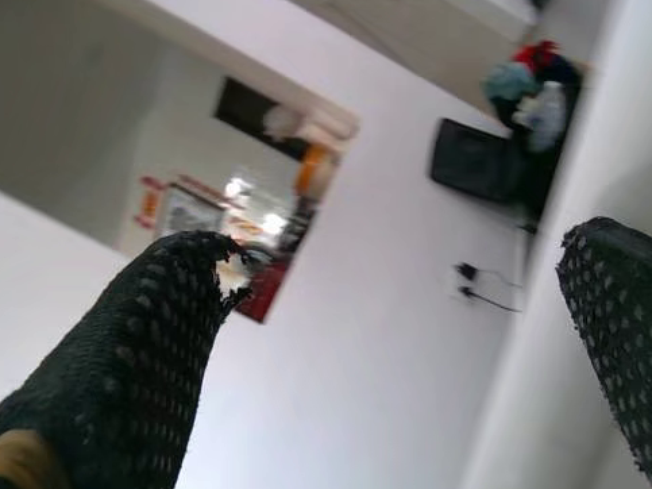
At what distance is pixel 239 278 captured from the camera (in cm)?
8.7

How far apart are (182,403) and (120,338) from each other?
0.014 meters

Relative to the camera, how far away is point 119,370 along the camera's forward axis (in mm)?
72

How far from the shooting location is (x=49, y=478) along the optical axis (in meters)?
0.066

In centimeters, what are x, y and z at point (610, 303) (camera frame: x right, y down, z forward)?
(4.4, 0.9, 8.3)

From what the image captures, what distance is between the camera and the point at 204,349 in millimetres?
81

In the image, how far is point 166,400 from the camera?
76mm

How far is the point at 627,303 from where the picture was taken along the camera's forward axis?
7.8 cm

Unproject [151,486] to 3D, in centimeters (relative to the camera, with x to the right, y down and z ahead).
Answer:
(-2.2, 3.0, 7.0)

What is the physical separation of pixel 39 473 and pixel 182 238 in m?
0.036

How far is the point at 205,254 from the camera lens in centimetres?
8.3

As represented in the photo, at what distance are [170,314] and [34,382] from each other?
0.058ft

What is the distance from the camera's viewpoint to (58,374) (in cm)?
7.0

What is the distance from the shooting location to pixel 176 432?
0.252ft

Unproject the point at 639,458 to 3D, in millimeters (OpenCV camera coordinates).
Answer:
(45, 31, 77)
